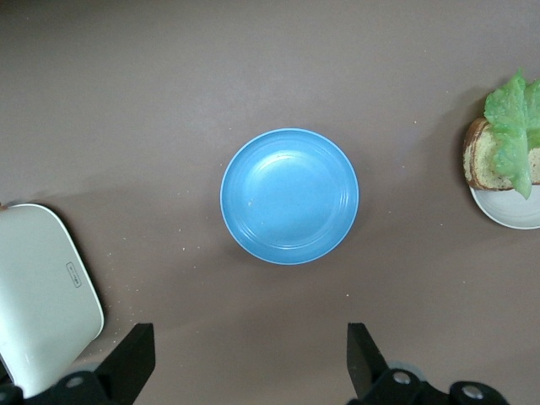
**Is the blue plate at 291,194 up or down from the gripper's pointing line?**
up

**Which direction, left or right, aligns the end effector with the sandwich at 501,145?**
right

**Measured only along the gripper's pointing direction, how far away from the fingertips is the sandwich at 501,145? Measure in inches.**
11

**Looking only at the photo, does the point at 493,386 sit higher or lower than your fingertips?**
lower

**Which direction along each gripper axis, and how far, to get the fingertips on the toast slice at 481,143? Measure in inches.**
right by 11, up by 5 and forward by 11

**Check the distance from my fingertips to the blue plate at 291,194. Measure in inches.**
13

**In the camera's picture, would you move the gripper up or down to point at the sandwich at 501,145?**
up

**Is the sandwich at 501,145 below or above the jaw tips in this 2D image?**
above

